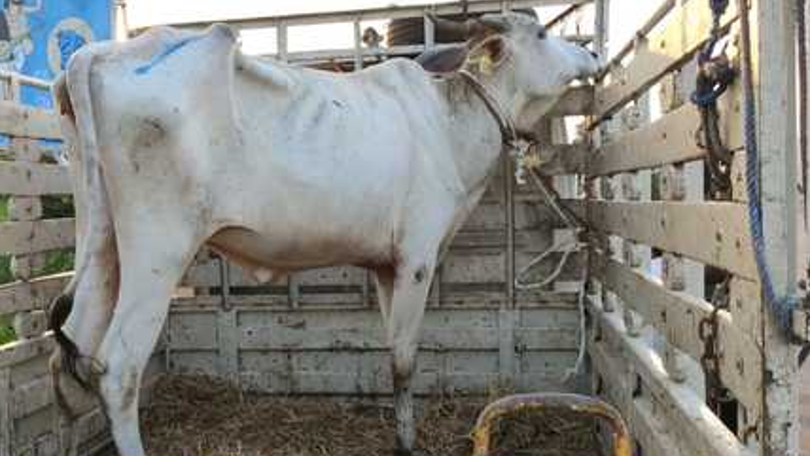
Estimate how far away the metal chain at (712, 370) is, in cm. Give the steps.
Edge pixels: (713, 267), (723, 422)
True size ≈ 35.1 cm
Size in pixels = √((723 − 713)² + (422 − 267)²) = 155 px
Focal length ≈ 1050 px
Distance from the camera = focal length × true size ÷ size in pixels = 1050 × 35.1 ÷ 155 = 237.8 cm
